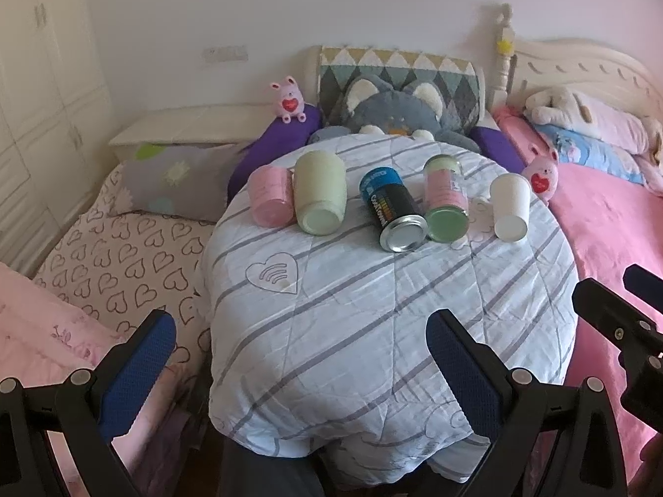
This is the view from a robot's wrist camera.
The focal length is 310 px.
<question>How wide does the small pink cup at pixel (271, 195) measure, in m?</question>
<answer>Roughly 0.059 meters</answer>
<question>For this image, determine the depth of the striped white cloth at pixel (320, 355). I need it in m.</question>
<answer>Roughly 0.280 meters</answer>
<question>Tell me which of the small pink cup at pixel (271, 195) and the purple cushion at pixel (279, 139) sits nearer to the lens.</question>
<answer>The small pink cup</answer>
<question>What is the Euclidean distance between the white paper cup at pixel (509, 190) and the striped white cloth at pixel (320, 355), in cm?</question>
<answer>Roughly 34.5 centimeters</answer>
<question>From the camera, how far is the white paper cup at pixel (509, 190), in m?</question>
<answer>Roughly 0.362 meters</answer>
